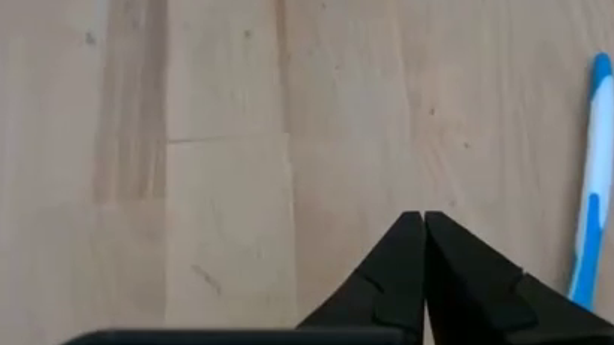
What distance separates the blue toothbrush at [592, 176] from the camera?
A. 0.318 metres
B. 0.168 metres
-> B
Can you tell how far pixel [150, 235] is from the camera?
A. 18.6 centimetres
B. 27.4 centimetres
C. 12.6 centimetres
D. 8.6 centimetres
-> A
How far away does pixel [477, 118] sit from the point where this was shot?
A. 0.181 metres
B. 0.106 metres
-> A
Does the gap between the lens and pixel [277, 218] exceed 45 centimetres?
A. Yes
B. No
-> B
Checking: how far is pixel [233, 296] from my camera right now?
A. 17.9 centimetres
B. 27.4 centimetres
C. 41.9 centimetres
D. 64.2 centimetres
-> A
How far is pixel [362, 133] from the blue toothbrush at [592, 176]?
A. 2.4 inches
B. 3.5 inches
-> B
